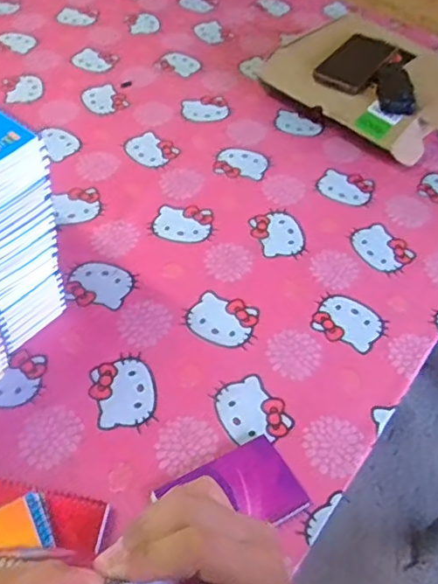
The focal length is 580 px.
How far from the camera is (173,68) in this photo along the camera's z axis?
1058mm

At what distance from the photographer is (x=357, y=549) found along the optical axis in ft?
4.825

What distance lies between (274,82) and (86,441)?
672 mm

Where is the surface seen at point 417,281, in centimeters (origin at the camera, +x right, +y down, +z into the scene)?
(26.0, -1.5, 79.3)

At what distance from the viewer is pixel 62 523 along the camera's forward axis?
1.682 feet

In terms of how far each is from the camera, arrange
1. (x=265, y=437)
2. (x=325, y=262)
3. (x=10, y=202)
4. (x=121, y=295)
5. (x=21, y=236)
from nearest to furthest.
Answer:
(x=10, y=202)
(x=21, y=236)
(x=265, y=437)
(x=121, y=295)
(x=325, y=262)

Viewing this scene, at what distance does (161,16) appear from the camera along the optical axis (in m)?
1.190

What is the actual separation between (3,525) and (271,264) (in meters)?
0.453

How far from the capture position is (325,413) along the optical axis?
0.645 m

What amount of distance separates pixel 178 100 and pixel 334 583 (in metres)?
1.149

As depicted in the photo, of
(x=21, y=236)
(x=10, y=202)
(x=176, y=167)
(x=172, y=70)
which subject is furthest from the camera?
(x=172, y=70)

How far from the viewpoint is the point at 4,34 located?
1083 millimetres

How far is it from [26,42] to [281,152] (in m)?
0.543

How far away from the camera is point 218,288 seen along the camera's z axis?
74.0cm

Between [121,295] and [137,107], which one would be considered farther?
[137,107]

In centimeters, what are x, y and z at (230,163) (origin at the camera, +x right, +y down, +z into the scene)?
(1.7, -20.0, 90.2)

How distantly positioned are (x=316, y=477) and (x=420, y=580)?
3.499 feet

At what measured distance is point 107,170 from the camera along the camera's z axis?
33.89 inches

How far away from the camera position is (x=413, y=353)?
28.05 inches

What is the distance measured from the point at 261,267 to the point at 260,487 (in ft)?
0.970

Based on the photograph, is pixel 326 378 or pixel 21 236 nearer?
pixel 21 236

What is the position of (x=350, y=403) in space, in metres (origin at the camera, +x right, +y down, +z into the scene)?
(0.143, 0.123, 0.659)

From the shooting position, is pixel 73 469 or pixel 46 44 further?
pixel 46 44
